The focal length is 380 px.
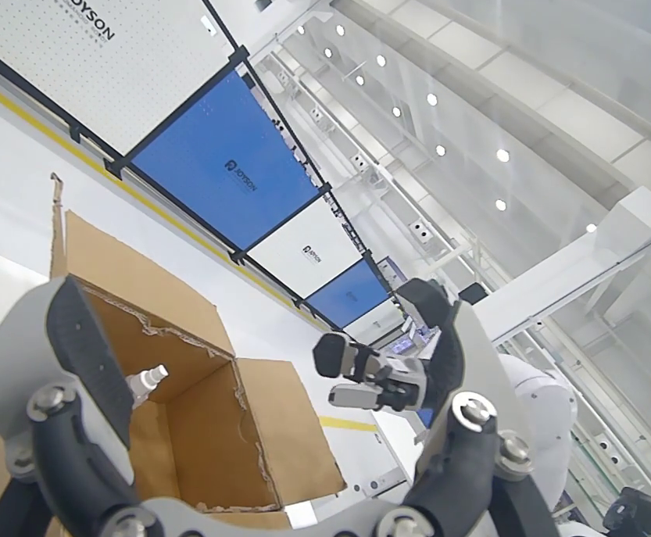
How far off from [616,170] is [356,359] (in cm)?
596.0

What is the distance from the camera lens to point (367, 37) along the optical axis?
22.916 ft

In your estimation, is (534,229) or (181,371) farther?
(534,229)

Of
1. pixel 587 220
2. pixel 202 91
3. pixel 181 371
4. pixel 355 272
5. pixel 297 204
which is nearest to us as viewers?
pixel 181 371

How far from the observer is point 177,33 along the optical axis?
204.0 centimetres

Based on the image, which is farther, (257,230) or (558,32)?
(558,32)

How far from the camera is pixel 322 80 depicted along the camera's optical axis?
23.445ft

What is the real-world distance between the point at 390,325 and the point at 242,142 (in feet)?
12.742

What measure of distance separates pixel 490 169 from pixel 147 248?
5.936 metres

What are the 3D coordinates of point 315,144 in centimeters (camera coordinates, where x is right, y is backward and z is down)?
(-17.9, -664.8, -216.1)

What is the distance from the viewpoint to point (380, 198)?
699.7 centimetres

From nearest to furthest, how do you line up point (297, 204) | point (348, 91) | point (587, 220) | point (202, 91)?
point (202, 91)
point (297, 204)
point (587, 220)
point (348, 91)

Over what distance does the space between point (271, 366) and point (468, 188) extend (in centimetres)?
708.1

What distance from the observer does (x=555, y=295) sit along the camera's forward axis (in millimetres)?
5210

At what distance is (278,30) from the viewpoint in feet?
20.600

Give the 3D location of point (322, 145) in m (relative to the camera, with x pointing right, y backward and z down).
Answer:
(-0.058, -6.690, -2.140)

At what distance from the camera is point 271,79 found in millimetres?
6555

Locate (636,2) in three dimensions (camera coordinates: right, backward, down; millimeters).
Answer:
(3129, -3943, -2668)

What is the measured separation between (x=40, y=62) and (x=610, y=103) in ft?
20.268

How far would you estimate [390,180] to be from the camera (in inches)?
276.78

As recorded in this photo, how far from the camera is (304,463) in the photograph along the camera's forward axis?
0.546m

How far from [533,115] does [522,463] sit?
653.6 cm

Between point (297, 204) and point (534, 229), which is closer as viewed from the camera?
point (297, 204)
